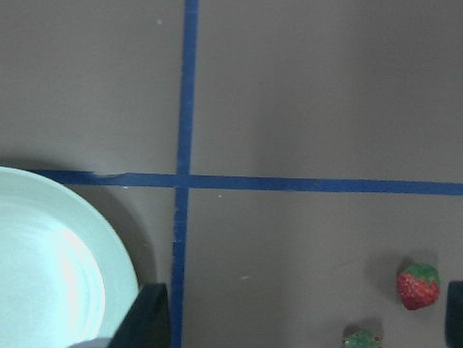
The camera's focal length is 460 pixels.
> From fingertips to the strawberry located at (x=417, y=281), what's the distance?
around 21.4 cm
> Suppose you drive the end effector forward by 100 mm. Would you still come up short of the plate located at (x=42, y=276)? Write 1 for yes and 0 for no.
1
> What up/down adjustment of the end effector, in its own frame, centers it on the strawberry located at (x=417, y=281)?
7.2 cm down
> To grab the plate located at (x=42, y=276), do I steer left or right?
left
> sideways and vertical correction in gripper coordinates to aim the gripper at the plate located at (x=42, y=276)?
18.2 cm left / 6.4 cm down
